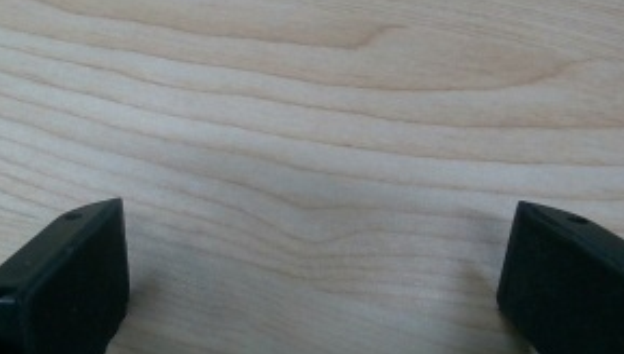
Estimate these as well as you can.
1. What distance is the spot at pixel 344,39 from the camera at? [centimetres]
14.2 centimetres
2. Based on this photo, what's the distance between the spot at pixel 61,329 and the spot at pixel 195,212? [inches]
1.9 inches
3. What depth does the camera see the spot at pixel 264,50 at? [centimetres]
13.8 centimetres
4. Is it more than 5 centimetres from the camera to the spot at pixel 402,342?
yes
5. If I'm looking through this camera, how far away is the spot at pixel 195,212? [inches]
4.4 inches
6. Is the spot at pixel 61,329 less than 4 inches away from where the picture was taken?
yes
